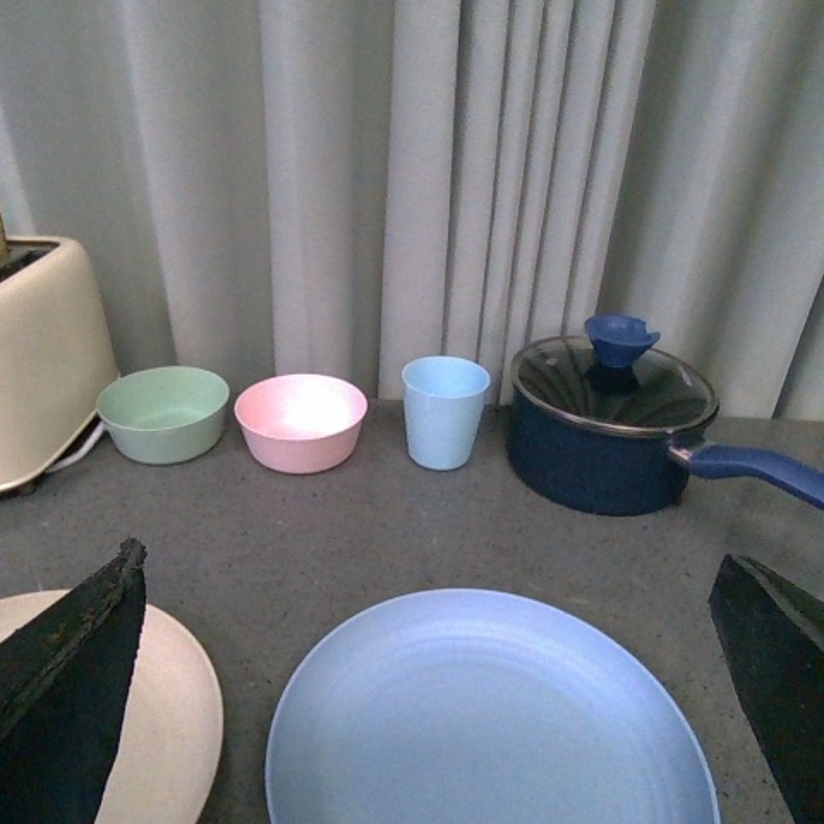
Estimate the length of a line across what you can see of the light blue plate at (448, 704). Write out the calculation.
Real size: about 21.5 cm
Edge pixels: (278, 706), (675, 706)
Apparent size = 675 - 278 = 397 px
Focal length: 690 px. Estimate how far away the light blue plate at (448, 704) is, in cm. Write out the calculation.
Distance = focal length * real size / apparent size = 690 * 21.5 / 397 = 37.4 cm
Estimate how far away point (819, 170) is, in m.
0.574
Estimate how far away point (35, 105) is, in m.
0.592
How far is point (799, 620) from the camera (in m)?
0.083
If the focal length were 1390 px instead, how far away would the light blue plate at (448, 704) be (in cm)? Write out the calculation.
Distance = focal length * real size / apparent size = 1390 * 21.5 / 397 = 75.3 cm
